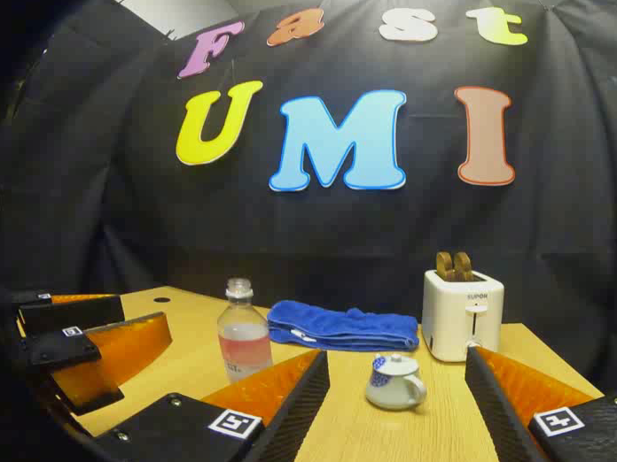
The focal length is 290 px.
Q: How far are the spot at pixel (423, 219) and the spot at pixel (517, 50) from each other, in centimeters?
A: 72.9 centimeters
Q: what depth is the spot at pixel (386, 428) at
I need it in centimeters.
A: 25.5 centimeters
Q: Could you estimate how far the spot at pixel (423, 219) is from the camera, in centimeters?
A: 63.5 centimeters
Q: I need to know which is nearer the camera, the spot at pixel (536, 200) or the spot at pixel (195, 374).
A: the spot at pixel (195, 374)
